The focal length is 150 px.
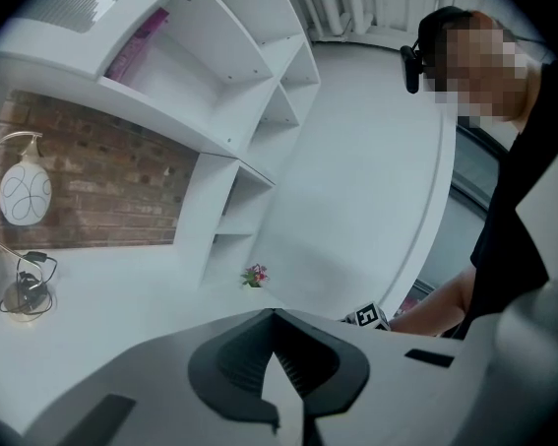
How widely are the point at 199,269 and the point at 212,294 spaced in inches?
4.62

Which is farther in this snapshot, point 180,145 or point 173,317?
point 180,145

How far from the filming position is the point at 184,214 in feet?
1.804

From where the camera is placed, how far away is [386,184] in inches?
27.38

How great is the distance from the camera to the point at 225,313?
0.457 metres

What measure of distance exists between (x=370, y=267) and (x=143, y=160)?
3.735 feet

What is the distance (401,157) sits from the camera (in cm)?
66.7

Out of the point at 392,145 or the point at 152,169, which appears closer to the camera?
the point at 152,169

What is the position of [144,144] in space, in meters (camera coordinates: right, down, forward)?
(-0.495, -0.305, 0.400)

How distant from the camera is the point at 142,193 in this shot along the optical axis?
46.3cm

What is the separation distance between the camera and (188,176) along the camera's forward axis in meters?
0.630

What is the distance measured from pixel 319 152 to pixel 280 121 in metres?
0.288

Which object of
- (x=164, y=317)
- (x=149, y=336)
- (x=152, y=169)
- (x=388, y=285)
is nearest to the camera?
(x=149, y=336)

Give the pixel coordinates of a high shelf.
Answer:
(187,75)

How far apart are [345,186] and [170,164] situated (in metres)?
0.864

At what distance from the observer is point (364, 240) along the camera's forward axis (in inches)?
28.36

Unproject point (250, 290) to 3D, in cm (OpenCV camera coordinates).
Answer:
(-12.2, 29.3, 59.3)

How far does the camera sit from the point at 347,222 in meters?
0.759
